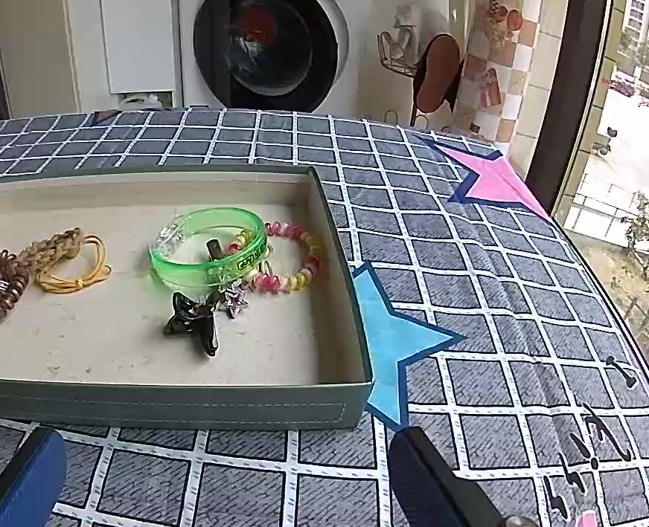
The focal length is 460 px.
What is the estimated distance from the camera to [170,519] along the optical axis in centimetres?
16.1

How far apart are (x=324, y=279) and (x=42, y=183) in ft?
0.785

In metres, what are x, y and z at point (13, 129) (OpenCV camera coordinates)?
(-0.389, -0.188, 0.477)

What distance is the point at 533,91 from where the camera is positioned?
1134mm

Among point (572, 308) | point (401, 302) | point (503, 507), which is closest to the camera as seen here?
point (503, 507)

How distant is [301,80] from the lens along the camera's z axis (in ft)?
4.190

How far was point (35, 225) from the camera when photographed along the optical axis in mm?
310

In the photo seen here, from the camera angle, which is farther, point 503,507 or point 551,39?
point 551,39

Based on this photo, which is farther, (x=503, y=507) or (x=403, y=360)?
(x=403, y=360)

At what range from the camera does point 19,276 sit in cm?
24.3

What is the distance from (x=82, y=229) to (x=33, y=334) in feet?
0.368

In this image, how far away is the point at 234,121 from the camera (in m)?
0.508

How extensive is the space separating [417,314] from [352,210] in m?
0.120

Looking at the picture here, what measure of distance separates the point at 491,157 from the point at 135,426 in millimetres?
497

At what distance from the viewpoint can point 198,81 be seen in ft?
4.632

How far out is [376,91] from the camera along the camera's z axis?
147.1 centimetres

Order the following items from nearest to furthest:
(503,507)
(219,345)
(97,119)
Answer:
1. (503,507)
2. (219,345)
3. (97,119)

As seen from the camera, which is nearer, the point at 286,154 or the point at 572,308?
the point at 572,308

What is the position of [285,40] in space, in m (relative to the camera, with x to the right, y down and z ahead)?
(-0.085, -0.656, 1.233)

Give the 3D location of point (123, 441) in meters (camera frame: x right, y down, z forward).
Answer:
(-0.092, 0.083, 0.186)

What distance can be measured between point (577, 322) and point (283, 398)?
24.0 centimetres

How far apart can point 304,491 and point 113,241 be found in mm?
220

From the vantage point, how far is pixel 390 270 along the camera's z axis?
0.318m
